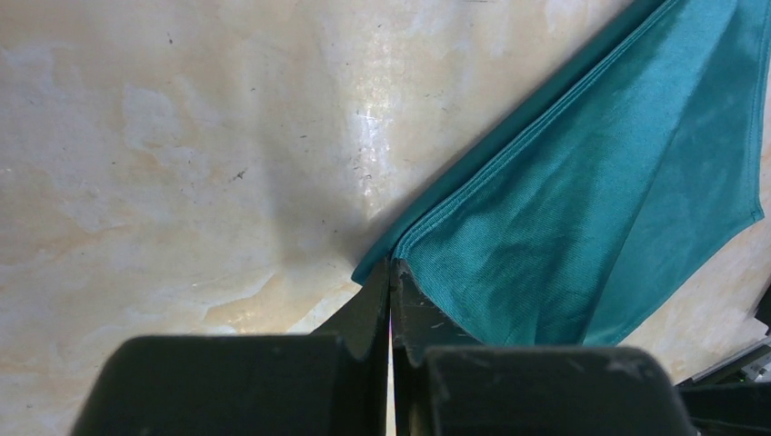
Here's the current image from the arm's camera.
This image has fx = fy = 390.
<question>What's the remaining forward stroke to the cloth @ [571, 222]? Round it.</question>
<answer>5 cm</answer>
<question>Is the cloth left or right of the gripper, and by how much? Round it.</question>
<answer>9 cm to the right</answer>
